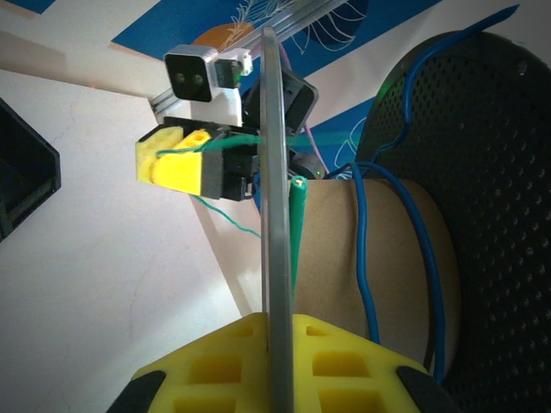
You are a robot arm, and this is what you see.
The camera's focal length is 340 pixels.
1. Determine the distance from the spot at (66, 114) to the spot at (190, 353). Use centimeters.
around 67.9 cm
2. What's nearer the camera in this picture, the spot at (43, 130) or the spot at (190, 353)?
the spot at (190, 353)
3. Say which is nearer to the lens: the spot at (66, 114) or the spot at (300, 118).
the spot at (300, 118)
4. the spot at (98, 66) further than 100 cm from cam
no
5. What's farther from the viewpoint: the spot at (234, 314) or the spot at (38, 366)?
the spot at (234, 314)
